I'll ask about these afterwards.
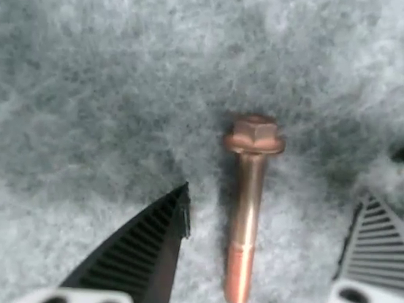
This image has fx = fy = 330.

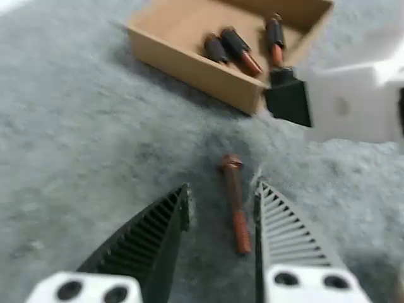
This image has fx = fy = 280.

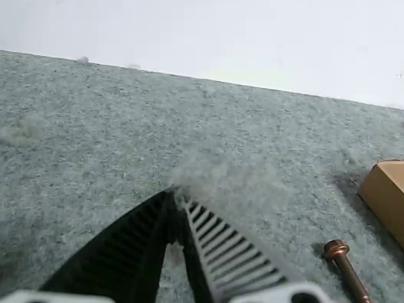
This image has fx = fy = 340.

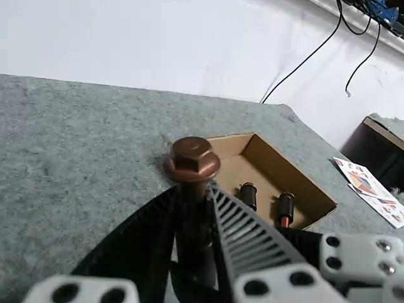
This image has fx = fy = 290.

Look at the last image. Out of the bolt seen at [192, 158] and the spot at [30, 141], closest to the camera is the bolt seen at [192, 158].
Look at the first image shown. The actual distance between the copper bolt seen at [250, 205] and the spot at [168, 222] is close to 0.028 meters.
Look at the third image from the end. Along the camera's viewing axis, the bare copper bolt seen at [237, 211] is 0.201 meters out.
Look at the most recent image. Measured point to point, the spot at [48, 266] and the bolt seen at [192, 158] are 0.168 meters apart.
